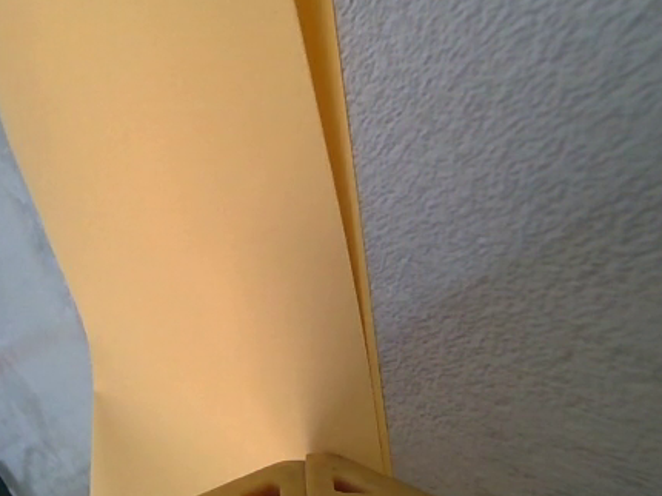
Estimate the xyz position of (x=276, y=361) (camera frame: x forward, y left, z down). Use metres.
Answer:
(0.081, 0.007, 0.015)

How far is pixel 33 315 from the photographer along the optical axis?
0.180 m

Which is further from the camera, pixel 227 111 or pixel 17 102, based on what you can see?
pixel 17 102

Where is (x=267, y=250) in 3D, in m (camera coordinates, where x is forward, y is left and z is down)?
(0.073, 0.008, 0.000)

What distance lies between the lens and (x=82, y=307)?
138 mm

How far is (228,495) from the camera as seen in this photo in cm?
7.6

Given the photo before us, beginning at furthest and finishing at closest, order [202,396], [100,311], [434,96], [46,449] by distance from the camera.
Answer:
[46,449], [100,311], [202,396], [434,96]

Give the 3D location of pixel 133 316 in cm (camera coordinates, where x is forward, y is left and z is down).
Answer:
(11.4, 3.8, 1.3)

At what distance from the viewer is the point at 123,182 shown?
3.70 inches

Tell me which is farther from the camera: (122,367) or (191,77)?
(122,367)

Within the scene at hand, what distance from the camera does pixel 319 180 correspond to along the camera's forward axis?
61 mm

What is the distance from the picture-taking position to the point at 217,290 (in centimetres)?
8.5

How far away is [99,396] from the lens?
15.7 cm

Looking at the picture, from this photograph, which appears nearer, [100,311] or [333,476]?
[333,476]

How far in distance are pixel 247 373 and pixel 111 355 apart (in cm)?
5.9

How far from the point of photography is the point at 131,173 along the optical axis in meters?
0.091

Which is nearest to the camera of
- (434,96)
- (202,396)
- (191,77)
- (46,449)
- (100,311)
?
(434,96)

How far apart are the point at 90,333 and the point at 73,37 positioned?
0.077 meters

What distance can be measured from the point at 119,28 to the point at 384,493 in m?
0.067

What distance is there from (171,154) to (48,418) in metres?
0.194

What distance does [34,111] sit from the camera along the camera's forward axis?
0.111m

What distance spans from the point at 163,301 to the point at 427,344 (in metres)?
0.055

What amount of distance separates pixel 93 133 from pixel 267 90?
0.150 ft
